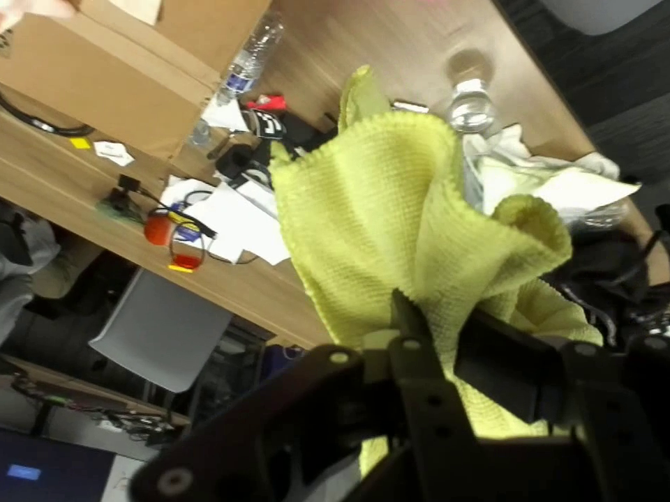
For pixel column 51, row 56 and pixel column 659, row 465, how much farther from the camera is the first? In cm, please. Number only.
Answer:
52.9
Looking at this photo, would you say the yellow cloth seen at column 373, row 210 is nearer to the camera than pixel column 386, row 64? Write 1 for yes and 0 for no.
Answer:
1
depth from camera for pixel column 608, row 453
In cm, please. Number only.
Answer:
8.0
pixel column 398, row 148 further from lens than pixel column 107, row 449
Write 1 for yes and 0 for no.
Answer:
0
